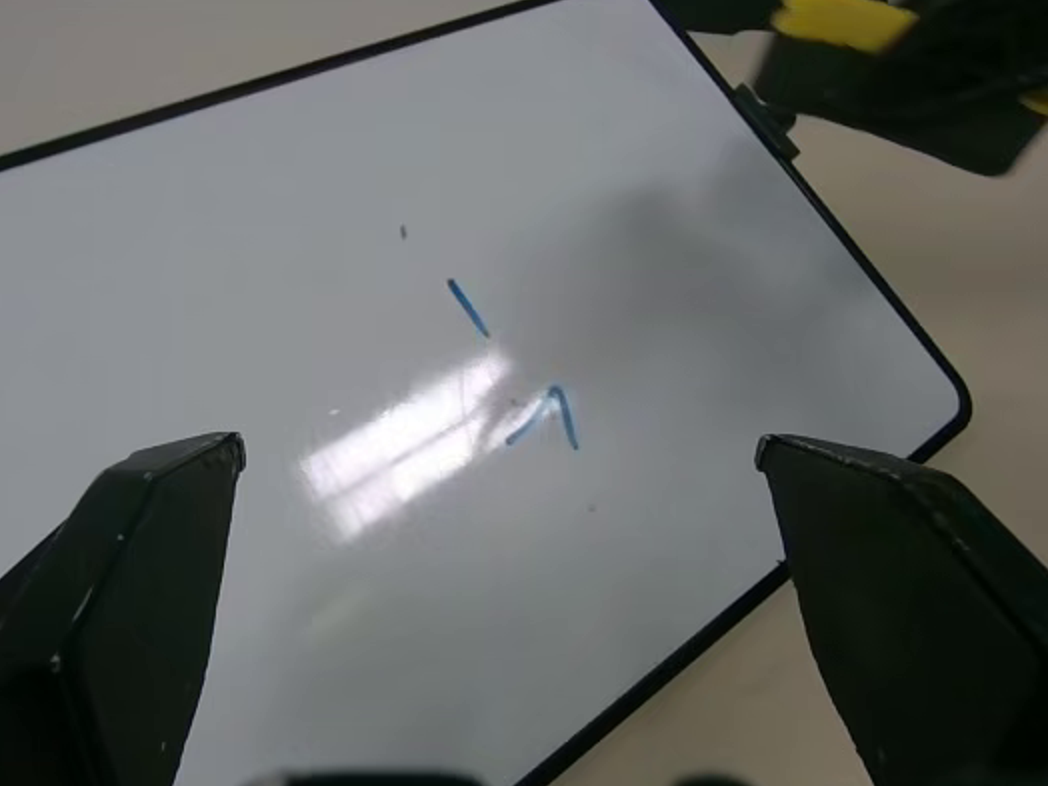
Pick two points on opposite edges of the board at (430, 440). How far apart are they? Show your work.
Physical span ≈ 20.9 cm
Edge pixels: (194, 100), (620, 715)
Apparent span = √((620 - 194)² + (715 - 100)²) = 748 px
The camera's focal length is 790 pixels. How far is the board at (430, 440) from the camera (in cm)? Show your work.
Depth = focal length · physical span / apparent span = 790 · 20.9 / 748 = 22.1 cm
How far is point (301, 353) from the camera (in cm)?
21.3
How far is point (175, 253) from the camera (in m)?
0.213
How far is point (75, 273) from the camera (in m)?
0.202
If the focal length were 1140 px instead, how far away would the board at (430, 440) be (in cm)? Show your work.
Depth = focal length · physical span / apparent span = 1140 · 20.9 / 748 = 31.9 cm
